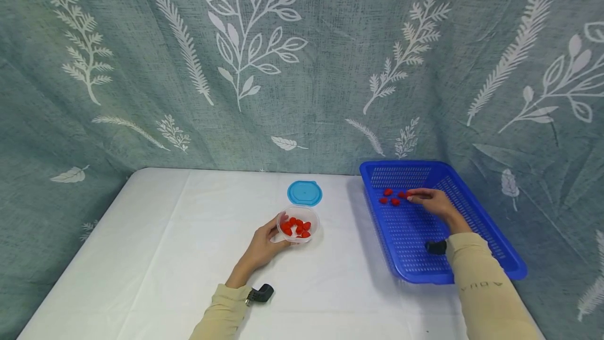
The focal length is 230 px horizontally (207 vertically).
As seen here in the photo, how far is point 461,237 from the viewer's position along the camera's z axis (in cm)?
45.6

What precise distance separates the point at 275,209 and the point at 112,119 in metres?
0.487

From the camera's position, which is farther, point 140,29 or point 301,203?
point 301,203

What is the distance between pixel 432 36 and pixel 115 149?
783 mm

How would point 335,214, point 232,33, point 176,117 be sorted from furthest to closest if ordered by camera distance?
point 335,214
point 176,117
point 232,33

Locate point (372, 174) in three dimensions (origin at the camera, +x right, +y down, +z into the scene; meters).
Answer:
(0.223, 0.017, 0.669)

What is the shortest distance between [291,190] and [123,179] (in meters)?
0.508

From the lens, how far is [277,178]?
0.747 meters

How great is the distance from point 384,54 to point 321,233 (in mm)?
464

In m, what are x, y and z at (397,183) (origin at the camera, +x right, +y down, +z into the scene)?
(0.304, 0.047, 0.691)

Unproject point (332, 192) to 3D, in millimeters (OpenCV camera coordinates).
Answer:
(112, 76, 692)

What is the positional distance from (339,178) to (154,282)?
21.74 inches

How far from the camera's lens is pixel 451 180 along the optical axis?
2.104 ft

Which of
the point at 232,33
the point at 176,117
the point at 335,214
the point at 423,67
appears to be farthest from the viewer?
the point at 335,214

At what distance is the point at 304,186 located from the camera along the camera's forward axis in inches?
27.82

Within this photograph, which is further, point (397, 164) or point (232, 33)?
point (397, 164)

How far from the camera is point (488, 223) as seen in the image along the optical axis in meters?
0.538

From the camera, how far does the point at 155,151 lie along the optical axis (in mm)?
688

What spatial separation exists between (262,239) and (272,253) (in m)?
0.045

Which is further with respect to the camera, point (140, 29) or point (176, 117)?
point (176, 117)

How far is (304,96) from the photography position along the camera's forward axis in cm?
52.7

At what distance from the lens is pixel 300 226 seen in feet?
1.962

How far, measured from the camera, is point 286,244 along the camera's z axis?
543mm
